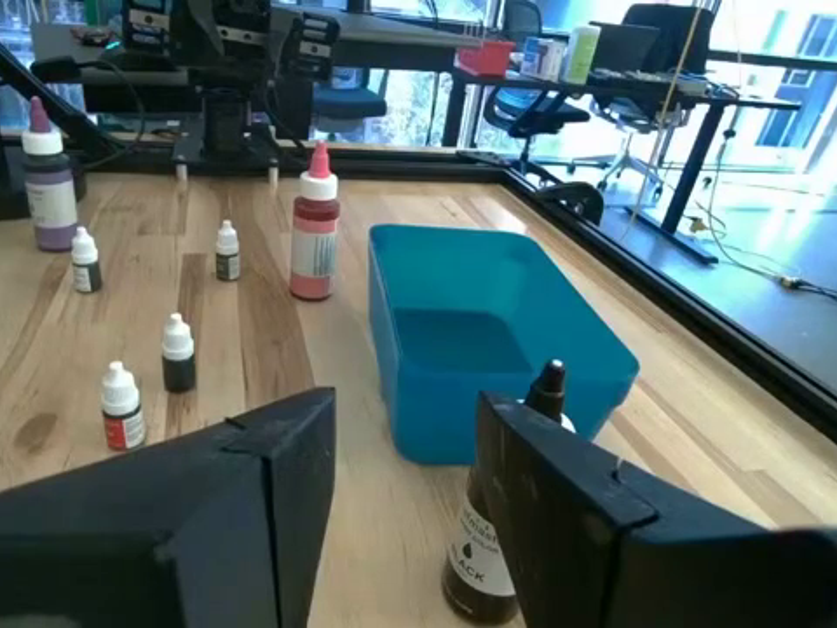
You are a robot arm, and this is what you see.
**If the taller purple bottle at (47, 168) tows the red-tipped bottle at (316, 203) behind it, which way is the pair heading in the image, left or right?
(A) left
(B) right**
(A)

**Suppose a hand passes sideways just in front of the lens, blocking the taller purple bottle at (47, 168) later than the red-tipped bottle at (316, 203). From which side, right or left, did it enter?
(A) right
(B) left**
(A)

